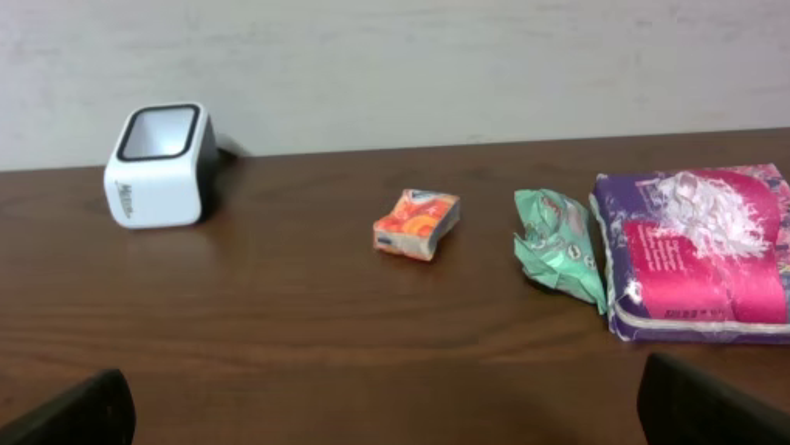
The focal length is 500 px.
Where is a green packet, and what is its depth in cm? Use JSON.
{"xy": [553, 250], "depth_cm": 35.4}
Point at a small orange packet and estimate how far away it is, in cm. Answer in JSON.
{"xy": [422, 217], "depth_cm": 41.0}
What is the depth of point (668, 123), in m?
0.60
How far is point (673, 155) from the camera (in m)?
0.56
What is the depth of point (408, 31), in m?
0.55
